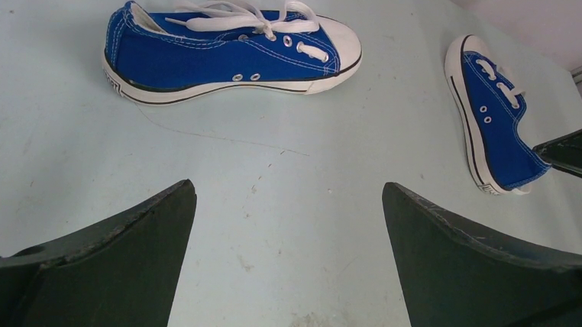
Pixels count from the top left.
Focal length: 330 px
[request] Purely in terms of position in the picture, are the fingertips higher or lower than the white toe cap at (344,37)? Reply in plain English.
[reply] In the picture, the fingertips appear lower than the white toe cap at (344,37).
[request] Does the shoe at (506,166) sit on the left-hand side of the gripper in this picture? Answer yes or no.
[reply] No
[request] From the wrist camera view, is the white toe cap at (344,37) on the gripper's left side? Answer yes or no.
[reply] No
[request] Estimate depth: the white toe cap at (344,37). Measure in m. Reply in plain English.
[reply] Estimated at 0.340 metres.
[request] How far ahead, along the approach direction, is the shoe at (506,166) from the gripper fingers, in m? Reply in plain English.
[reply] Something like 0.155 metres.
